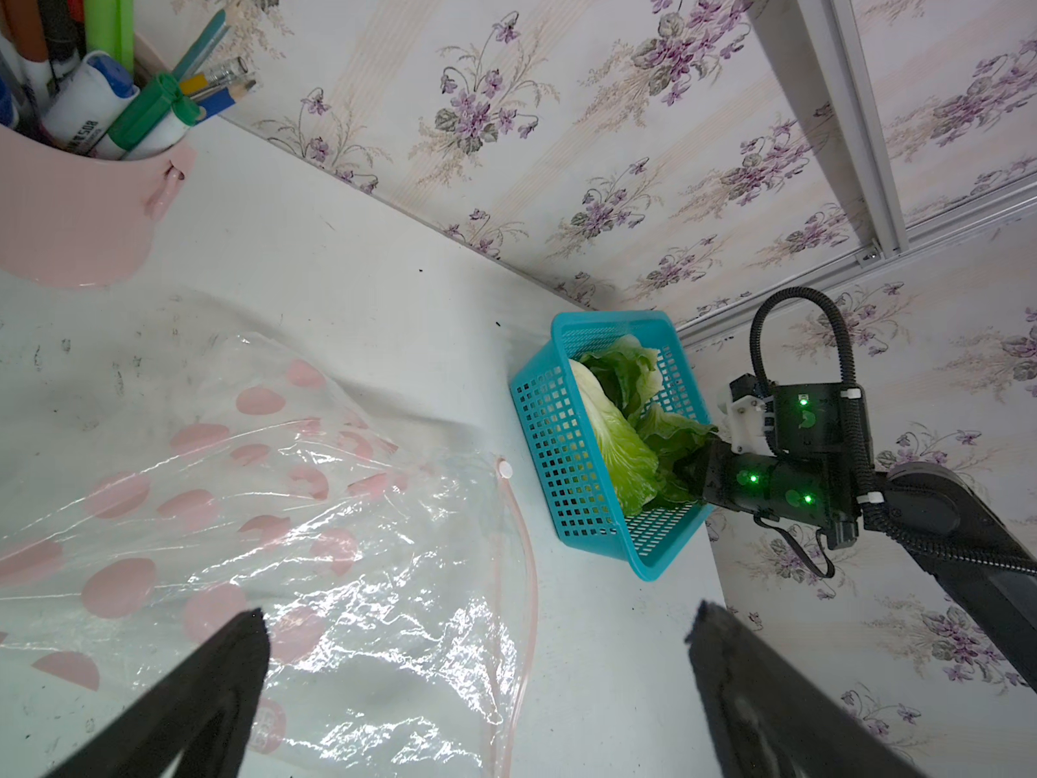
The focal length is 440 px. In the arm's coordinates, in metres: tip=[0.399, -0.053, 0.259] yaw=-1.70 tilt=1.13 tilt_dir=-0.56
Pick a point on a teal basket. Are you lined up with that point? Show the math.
Teal basket: at (566, 460)
Spot straight below the gripper: (210, 636)
Gap right in the picture: about 0.290 m
Gap up in the picture: about 0.154 m
Picture right, in the arm's axes = (cos(yaw), sin(yaw)) = (cos(-1.70), sin(-1.70)) = (-0.129, -0.992)
Picture up, in the arm's axes = (-sin(yaw), cos(yaw)) = (0.992, -0.129)
Move = gap right * picture right + gap up * picture up = 0.290 * (-0.129, -0.992) + 0.154 * (0.992, -0.129) = (0.115, -0.308) m
Target = tip + move = (0.399, -0.053) + (0.115, -0.308) = (0.514, -0.361) m
Length of the move = sqrt(0.115^2 + (-0.308)^2) = 0.329 m
Lined up (within 0.02 m)? 0.329 >= 0.02, so no
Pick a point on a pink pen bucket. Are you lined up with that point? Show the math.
Pink pen bucket: at (56, 214)
Spot straight below the gripper: (210, 636)
Gap right in the picture: about -0.129 m
Gap up in the picture: about 0.169 m
Picture right, in the arm's axes = (cos(yaw), sin(yaw)) = (cos(-1.70), sin(-1.70)) = (-0.129, -0.992)
Picture up, in the arm's axes = (-sin(yaw), cos(yaw)) = (0.992, -0.129)
Move = gap right * picture right + gap up * picture up = -0.129 * (-0.129, -0.992) + 0.169 * (0.992, -0.129) = (0.184, 0.106) m
Target = tip + move = (0.399, -0.053) + (0.184, 0.106) = (0.583, 0.053) m
Length of the move = sqrt(0.184^2 + 0.106^2) = 0.212 m
Lined up (within 0.02 m)? 0.212 >= 0.02, so no
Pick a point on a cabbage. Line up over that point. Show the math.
Cabbage: at (630, 460)
Spot straight below the gripper: (210, 636)
Gap right in the picture: about 0.358 m
Gap up in the picture: about 0.158 m
Picture right, in the arm's axes = (cos(yaw), sin(yaw)) = (cos(-1.70), sin(-1.70)) = (-0.129, -0.992)
Picture up, in the arm's axes = (-sin(yaw), cos(yaw)) = (0.992, -0.129)
Move = gap right * picture right + gap up * picture up = 0.358 * (-0.129, -0.992) + 0.158 * (0.992, -0.129) = (0.111, -0.376) m
Target = tip + move = (0.399, -0.053) + (0.111, -0.376) = (0.510, -0.429) m
Length of the move = sqrt(0.111^2 + (-0.376)^2) = 0.392 m
Lined up to begin with (within 0.02 m)? 0.392 >= 0.02, so no
